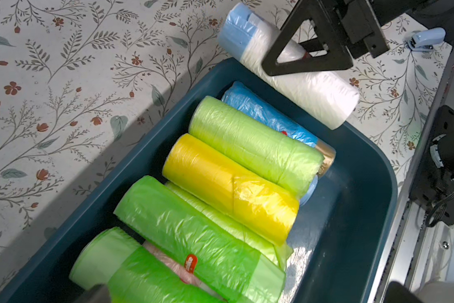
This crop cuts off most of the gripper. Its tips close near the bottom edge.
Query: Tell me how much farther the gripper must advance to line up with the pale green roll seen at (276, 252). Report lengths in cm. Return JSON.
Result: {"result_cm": 12.3}
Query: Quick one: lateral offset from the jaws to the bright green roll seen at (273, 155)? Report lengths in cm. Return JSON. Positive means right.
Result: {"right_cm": 2.9}
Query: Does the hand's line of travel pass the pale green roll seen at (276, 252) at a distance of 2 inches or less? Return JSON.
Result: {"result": false}
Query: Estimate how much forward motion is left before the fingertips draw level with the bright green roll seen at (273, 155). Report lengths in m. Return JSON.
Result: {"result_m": 0.169}
